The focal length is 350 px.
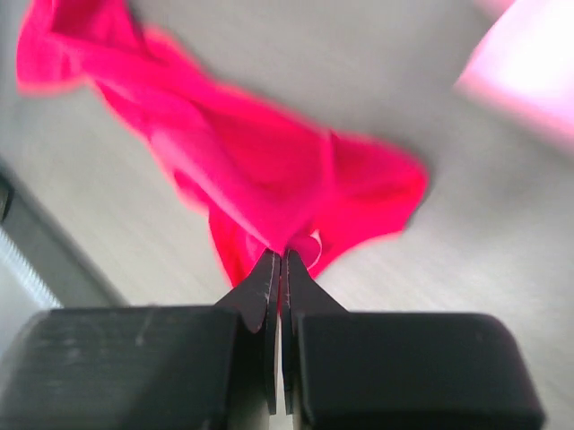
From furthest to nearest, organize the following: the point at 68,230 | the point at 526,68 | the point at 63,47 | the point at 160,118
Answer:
the point at 68,230
the point at 63,47
the point at 160,118
the point at 526,68

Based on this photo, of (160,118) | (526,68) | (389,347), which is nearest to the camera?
(389,347)

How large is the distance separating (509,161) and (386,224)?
0.344 feet

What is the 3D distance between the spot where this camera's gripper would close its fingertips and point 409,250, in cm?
19.4

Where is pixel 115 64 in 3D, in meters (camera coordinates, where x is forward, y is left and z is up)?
(0.412, 0.205, 0.178)

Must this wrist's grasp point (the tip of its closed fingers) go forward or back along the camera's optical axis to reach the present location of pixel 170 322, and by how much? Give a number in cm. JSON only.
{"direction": "back", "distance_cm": 11.5}

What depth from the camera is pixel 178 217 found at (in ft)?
1.416

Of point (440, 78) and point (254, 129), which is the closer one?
point (440, 78)

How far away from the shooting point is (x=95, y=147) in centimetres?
48.5

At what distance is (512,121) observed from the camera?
260 mm

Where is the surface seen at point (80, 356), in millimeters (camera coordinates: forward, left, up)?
(32, 19, -13)

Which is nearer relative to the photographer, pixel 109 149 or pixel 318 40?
pixel 318 40

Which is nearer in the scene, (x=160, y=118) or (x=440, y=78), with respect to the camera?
(x=440, y=78)

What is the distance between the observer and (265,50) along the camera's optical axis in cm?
34.4

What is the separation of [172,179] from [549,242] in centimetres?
38.1

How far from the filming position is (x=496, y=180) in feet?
0.886

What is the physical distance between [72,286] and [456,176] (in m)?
0.575

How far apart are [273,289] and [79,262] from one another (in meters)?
0.551

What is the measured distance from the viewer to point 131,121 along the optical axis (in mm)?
432

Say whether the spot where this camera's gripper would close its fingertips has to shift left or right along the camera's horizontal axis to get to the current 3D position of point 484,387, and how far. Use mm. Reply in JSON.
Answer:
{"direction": "right", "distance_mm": 20}

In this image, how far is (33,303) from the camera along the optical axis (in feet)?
2.041

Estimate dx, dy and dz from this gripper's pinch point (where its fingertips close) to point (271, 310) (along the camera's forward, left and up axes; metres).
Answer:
(-0.067, 0.001, -0.005)

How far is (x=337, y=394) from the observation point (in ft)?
0.099

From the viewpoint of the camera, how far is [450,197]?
0.287m

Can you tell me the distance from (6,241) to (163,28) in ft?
1.674

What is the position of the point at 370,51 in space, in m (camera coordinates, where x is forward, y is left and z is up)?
(0.298, -0.070, 0.140)

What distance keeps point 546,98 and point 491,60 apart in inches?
1.74
